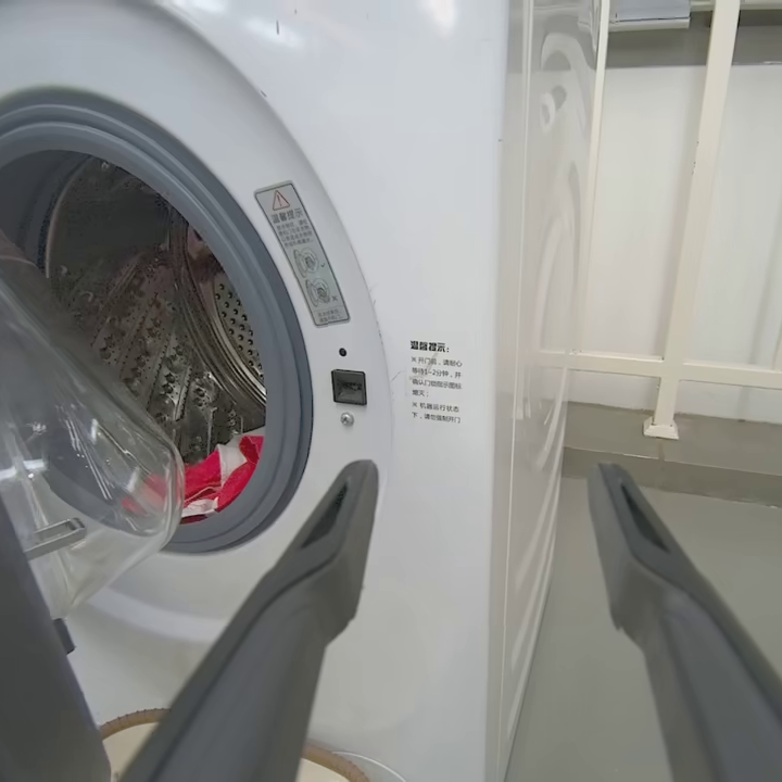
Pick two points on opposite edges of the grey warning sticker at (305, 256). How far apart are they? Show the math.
Physical size ≈ 8.4 cm
Opposite edges: (272, 186), (336, 322)
Apparent size = sqrt((336 - 272)^2 + (322 - 186)^2) = 150 px
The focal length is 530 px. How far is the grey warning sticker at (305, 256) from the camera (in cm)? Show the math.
Distance from the camera = focal length * physical size / apparent size = 530 * 8.4 / 150 = 29.7 cm
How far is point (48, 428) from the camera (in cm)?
24.2
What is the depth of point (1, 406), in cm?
22.5
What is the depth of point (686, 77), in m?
1.08
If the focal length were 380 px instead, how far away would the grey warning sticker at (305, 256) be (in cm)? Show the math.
Distance from the camera = focal length * physical size / apparent size = 380 * 8.4 / 150 = 21.3 cm
